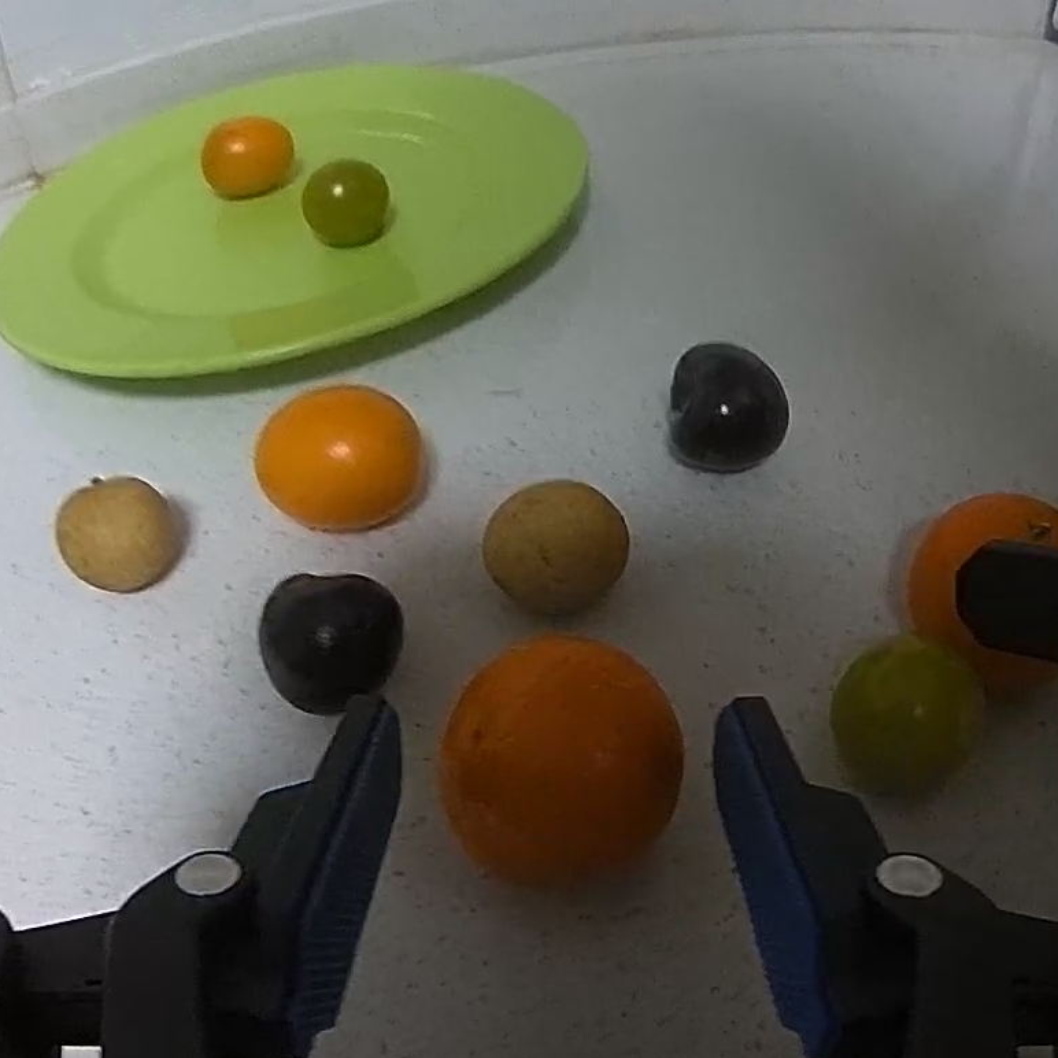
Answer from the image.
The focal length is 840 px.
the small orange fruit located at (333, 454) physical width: 3.6 cm
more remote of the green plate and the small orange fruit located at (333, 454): The green plate
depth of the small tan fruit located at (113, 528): 16.0 cm
